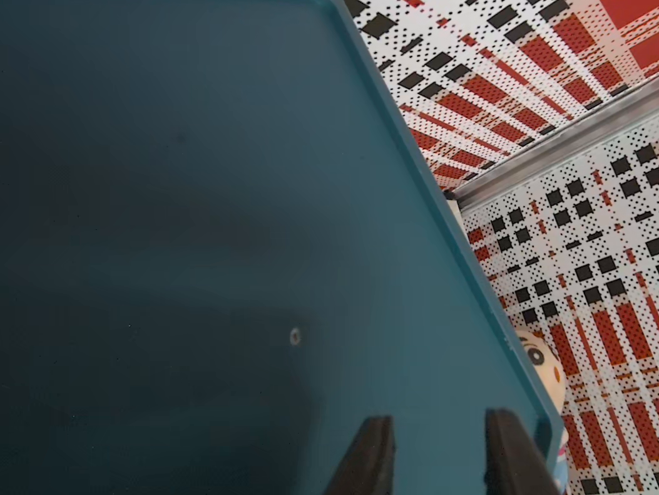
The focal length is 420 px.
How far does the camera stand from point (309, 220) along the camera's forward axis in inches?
5.20

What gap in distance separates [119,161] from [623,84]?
1.765ft

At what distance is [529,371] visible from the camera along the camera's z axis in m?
0.168

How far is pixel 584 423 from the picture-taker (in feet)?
1.811

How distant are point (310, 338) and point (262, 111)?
6.6 cm

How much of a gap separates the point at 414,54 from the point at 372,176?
0.763 ft

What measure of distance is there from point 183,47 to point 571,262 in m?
0.581

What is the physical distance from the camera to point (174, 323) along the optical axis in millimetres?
103

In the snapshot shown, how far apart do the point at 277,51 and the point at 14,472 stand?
11.7 centimetres

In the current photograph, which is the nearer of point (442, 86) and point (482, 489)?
point (482, 489)

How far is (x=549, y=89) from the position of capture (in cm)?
41.8

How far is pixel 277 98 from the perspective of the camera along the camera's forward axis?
0.140m

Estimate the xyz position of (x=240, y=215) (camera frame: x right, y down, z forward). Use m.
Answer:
(-0.022, -0.008, 0.120)

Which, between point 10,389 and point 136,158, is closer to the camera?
point 10,389

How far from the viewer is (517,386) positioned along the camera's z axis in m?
0.165

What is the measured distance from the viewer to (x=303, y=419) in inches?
4.41

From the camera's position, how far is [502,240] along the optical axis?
0.630 meters

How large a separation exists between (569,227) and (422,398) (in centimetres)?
52.6

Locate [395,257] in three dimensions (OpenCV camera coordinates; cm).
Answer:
(2.4, 0.3, 14.8)

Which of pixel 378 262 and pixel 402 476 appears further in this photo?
pixel 378 262

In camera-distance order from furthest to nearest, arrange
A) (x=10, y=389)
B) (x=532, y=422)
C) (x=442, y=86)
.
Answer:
1. (x=442, y=86)
2. (x=532, y=422)
3. (x=10, y=389)

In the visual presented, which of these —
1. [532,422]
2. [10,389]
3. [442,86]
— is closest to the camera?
[10,389]

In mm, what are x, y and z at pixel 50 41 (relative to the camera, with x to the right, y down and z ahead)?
(-60, -44, 106)
